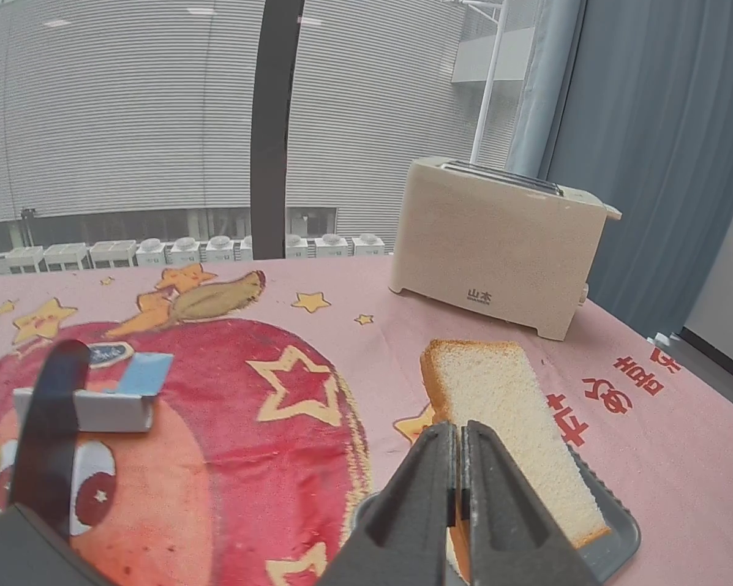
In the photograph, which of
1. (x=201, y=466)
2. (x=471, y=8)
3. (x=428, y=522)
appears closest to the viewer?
(x=428, y=522)

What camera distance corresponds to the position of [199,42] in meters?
0.513

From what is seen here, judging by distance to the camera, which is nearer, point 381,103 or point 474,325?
point 474,325

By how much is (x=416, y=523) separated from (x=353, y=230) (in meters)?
0.757

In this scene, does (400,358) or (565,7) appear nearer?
(400,358)

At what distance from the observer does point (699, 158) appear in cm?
76.8

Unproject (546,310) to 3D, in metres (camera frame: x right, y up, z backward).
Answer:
(0.199, -0.023, -0.324)

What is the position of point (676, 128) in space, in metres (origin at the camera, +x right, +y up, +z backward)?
(1.009, 0.555, -0.671)

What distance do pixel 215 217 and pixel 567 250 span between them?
697 millimetres

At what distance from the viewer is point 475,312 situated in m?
0.379

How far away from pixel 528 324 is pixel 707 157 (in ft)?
4.403

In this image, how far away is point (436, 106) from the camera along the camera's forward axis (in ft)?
2.218

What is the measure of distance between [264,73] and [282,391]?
0.579 m

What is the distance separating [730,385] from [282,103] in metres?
2.561

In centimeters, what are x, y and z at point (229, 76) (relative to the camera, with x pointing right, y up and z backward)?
(-29.6, 42.0, -56.3)

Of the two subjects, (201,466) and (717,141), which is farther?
(717,141)

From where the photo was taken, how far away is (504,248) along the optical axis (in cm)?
31.9

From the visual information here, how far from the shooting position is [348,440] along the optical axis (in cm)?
22.6

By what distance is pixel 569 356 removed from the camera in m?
0.309

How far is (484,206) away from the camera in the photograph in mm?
312

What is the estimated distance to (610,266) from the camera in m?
0.920

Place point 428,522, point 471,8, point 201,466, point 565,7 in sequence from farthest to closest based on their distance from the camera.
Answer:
point 471,8
point 565,7
point 201,466
point 428,522

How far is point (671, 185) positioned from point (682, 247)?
419mm
